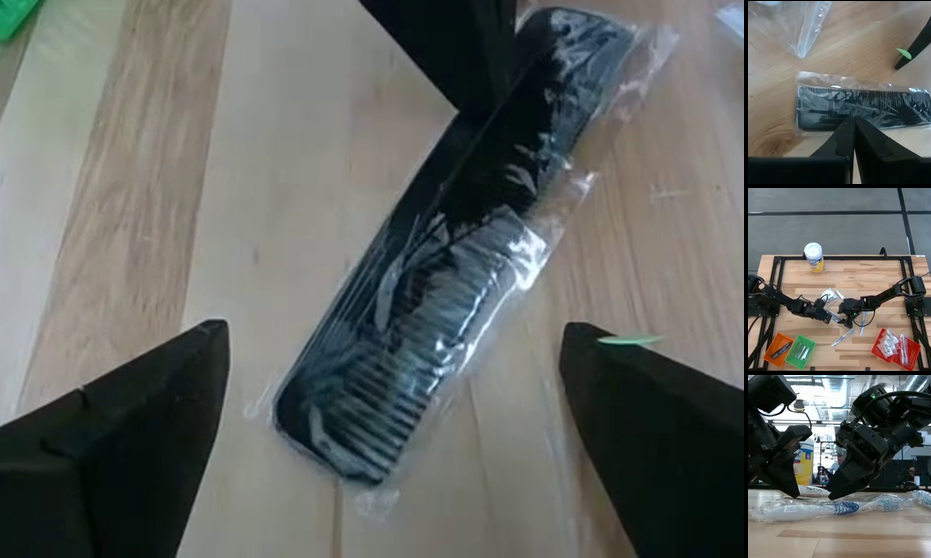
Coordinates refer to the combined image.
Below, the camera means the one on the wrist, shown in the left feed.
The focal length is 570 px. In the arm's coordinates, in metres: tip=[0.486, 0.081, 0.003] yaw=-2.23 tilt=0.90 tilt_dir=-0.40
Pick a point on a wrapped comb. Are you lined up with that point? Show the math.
Wrapped comb: pixel (457, 288)
Going straight down, the gripper lands at: (411, 363)
Gap right in the picture ≈ 0.011 m
Gap up in the picture ≈ 0.015 m
Picture right, in the arm's axes = (cos(yaw), sin(yaw)) = (cos(-2.23), sin(-2.23)) = (-0.612, -0.790)
Picture up, in the arm's axes = (-sin(yaw), cos(yaw)) = (0.790, -0.612)
Move = gap right * picture right + gap up * picture up = 0.011 * (-0.612, -0.790) + 0.015 * (0.790, -0.612) = (0.005, -0.018) m
New position = tip + move = (0.486, 0.081) + (0.005, -0.018) = (0.491, 0.063) m
Distance to move = sqrt(0.005^2 + (-0.018)^2) = 0.019 m
Lined up (within 0.02 m)? 0.019 < 0.02, so yes
